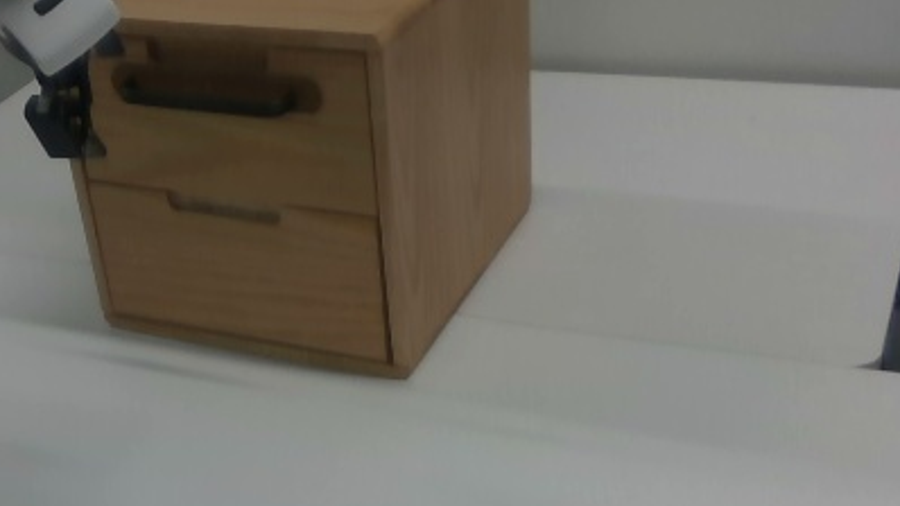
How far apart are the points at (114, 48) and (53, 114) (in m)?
0.142
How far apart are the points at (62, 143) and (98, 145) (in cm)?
4.1
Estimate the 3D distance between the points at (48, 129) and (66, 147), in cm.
2.6
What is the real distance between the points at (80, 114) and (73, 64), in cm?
3.9
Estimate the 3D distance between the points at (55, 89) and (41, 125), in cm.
2.8
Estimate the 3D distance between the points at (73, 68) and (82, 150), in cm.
6.0
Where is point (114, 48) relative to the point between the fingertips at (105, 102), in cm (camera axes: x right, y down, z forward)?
0.7, -4.4, 0.3
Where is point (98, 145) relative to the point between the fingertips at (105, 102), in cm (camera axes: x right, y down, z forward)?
-0.1, 4.0, -3.6
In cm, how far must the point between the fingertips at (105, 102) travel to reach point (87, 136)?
7.3
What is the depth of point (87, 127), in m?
1.033
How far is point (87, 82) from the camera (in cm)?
101.7
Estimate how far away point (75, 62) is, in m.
1.005
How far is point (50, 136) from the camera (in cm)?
100.7
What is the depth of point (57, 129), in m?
0.998
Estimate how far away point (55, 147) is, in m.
1.027
